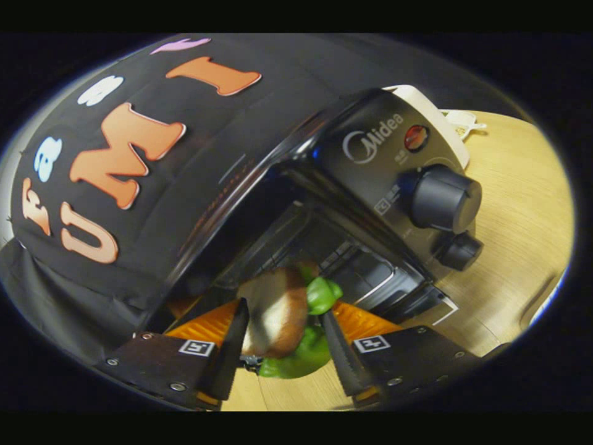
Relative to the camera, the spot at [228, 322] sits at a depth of 3.7 in.
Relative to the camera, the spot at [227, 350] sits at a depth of 2.9 in.
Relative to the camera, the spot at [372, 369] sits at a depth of 2.0 in.
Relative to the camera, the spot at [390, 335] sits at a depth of 2.7 in.
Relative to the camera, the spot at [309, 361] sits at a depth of 3.9 in.
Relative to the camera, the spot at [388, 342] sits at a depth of 2.6 in.
